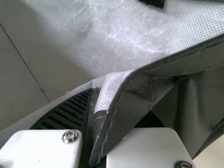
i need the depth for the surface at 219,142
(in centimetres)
30.0 centimetres, roughly.
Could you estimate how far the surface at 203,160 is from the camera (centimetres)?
Estimated at 28.6 centimetres.
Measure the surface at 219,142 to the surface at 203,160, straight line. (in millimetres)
Around 55 millimetres, point to point.
